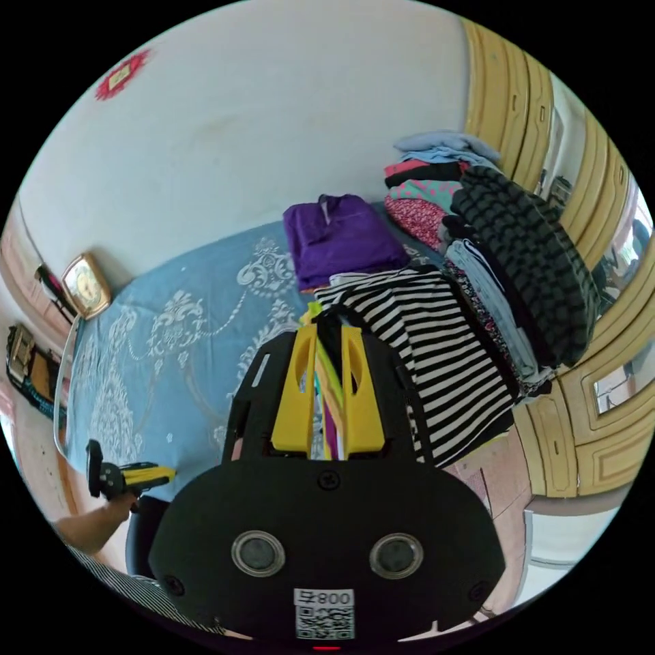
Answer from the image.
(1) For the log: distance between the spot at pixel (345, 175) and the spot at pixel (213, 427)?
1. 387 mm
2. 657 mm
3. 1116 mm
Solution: 3
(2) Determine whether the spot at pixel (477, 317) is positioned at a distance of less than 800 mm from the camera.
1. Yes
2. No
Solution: 1
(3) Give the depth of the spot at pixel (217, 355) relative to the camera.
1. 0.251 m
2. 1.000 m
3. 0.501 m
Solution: 3
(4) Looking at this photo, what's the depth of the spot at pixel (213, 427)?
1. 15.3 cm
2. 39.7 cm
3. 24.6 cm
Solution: 2
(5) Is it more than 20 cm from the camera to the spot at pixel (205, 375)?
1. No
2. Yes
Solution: 2
